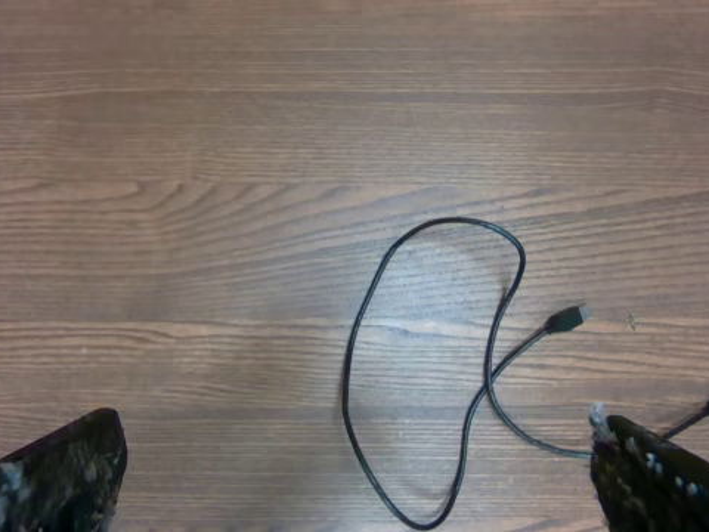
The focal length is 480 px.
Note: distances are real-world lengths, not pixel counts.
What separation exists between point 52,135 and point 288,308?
265 mm

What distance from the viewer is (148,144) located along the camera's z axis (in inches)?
17.07

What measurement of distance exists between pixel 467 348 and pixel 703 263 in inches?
9.25

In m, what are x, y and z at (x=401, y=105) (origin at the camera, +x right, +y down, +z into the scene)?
(0.044, -0.149, 0.447)

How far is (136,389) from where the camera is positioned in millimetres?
395

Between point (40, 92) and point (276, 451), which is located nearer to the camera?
point (276, 451)

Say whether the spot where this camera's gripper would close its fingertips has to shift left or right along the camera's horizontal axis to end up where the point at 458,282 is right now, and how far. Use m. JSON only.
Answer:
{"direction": "right", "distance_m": 0.090}

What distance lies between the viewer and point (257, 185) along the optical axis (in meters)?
0.429

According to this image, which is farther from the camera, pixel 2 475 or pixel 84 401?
pixel 84 401

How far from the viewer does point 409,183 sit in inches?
17.07

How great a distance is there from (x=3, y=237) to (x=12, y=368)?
4.43 inches

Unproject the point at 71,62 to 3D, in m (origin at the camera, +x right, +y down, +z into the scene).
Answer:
(-0.262, -0.188, 0.446)

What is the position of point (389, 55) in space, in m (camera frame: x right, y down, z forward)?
(0.033, -0.200, 0.456)

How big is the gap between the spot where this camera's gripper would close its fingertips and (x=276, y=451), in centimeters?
32.3

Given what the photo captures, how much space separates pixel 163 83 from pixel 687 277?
51.1 cm

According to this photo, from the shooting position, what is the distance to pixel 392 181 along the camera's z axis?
1.423 ft

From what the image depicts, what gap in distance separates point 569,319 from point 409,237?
15.6 centimetres

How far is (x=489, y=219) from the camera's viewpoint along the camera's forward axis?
430 mm

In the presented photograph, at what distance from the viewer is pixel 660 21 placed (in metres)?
0.472

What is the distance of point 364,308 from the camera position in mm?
411

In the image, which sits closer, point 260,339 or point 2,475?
point 2,475

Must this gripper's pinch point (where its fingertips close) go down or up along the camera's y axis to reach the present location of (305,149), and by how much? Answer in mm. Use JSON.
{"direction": "up", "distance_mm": 139}

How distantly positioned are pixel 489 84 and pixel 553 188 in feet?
0.380

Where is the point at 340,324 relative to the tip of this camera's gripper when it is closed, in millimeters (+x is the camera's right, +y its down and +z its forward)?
(-13, 16, 314)

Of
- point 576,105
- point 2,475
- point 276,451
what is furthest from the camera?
point 576,105

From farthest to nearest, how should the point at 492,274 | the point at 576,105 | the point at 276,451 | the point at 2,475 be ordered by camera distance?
the point at 576,105
the point at 492,274
the point at 276,451
the point at 2,475

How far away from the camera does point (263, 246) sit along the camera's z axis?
0.420 m
